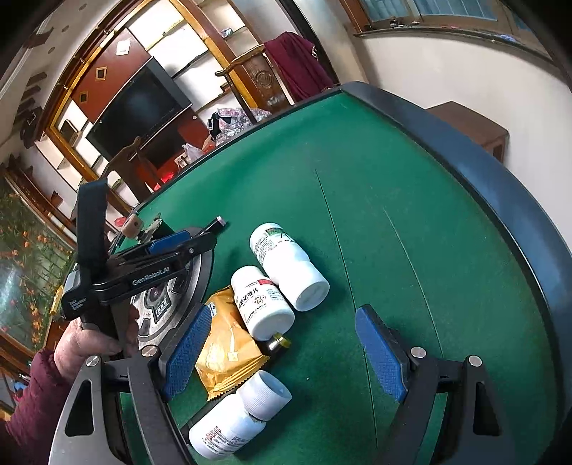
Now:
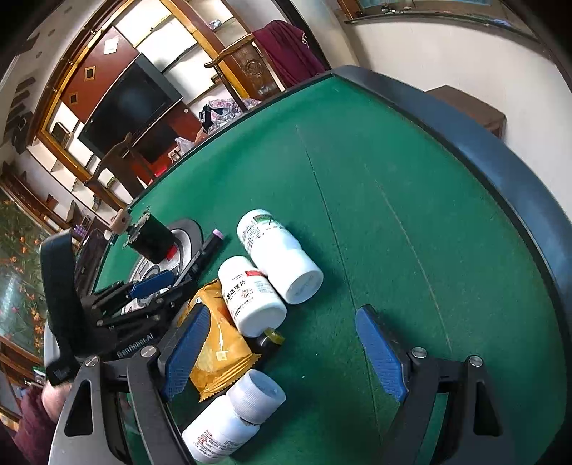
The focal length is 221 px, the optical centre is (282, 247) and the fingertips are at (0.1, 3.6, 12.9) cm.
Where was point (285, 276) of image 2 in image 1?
[295, 286]
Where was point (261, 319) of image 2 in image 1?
[271, 324]
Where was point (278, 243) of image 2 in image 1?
[289, 255]
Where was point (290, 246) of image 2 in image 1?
[300, 258]
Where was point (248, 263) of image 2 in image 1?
[260, 273]
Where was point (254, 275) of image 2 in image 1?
[266, 284]
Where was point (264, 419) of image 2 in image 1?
[270, 417]
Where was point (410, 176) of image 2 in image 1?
[412, 196]
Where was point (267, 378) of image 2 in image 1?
[274, 379]
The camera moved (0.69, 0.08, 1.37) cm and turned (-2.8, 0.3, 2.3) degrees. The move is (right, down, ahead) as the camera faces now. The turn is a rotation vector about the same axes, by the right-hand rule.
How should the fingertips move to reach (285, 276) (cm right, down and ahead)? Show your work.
Same point in image 1: (295, 286)
Lens distortion: small
Without the rotation = (295, 286) rotated by (2.8, -0.3, -2.3) degrees = (295, 274)
Disparity in x = 295 - 285 = 10 px
Pixels from centre = 295 - 282 = 13 px
Depth = (focal length * move right - pixels from centre * move ahead) / disparity = (221 * 0.69 - 13 * 1.37) / 10 = (152.49 - 17.81) / 10 = 134.68 / 10 = 13.5 cm
Right of the camera = (x - centre x) * depth / focal length = (285 - 282) * 13.5 / 221 = 0.2 cm
Down from the camera = (y - centre y) * depth / focal length = (276 - 247) * 13.5 / 221 = 1.8 cm
From the fingertips = (right, down, depth) - fingertips = (0.2, 1.8, 13.5) - (0.1, 3.6, 12.9) = (0.1, -1.8, 0.6) cm
Between the fingers? maybe
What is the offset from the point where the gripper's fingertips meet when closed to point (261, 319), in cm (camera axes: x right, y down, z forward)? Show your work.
Same point in image 1: (271, 324)
Lens distortion: small
Without the rotation = (271, 324) rotated by (2.8, -0.3, -2.3) degrees = (273, 312)
Disparity in x = 273 - 261 = 12 px
Pixels from centre = 273 - 282 = -9 px
Depth = (focal length * move right - pixels from centre * move ahead) / disparity = (221 * 0.69 - (-9) * 1.37) / 12 = (152.49 - (-12.33)) / 12 = 164.82 / 12 = 13.7 cm
Right of the camera: about -1.4 cm
Down from the camera: about 4.6 cm
From the fingertips = (right, down, depth) - fingertips = (-1.4, 4.6, 13.7) - (0.1, 3.6, 12.9) = (-1.5, 1.0, 0.8) cm
Between the fingers? maybe
